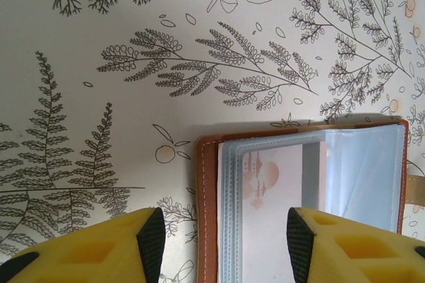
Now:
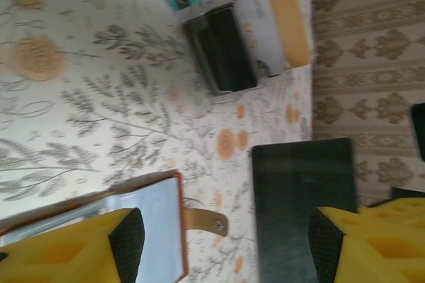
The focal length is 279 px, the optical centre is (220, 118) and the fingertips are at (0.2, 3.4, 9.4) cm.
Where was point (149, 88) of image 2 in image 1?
out of view
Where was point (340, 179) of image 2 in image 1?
out of view
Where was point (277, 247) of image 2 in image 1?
out of view
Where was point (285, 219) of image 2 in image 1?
out of view
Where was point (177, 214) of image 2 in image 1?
[399, 175]
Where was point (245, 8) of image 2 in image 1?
out of view
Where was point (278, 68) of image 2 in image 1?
out of view
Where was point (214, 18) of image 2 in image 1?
out of view
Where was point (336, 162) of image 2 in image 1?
out of view
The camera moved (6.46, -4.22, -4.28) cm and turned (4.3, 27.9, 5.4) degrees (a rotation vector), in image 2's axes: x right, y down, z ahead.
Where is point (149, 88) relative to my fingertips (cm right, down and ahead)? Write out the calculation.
Same point in image 1: out of view, so can't triangulate
Depth by eye ≈ 24.7 cm
Right of the camera = (x − centre x) × depth ÷ focal length = (149 − 220) × 24.7 ÷ 279 = -6.3 cm
Down from the camera = (y − centre y) × depth ÷ focal length = (88 − 118) × 24.7 ÷ 279 = -2.7 cm
From the fingertips = (right, down, depth) − fingertips = (-6.3, -2.7, 24.7) − (0.2, 3.4, 9.4) = (-6.5, -6.1, 15.3) cm
Is that point where the fingertips would close? no
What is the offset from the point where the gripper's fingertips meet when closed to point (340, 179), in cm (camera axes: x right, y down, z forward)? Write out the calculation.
Same point in image 1: out of view, so can't triangulate
Depth by eye ≈ 12.0 cm
Right of the camera = (x − centre x) × depth ÷ focal length = (340 − 220) × 12.0 ÷ 279 = 5.2 cm
Down from the camera = (y − centre y) × depth ÷ focal length = (179 − 118) × 12.0 ÷ 279 = 2.6 cm
From the fingertips = (right, down, depth) − fingertips = (5.2, 2.6, 12.0) − (0.2, 3.4, 9.4) = (5.0, -0.8, 2.6) cm
Is that point where the fingertips would close? no
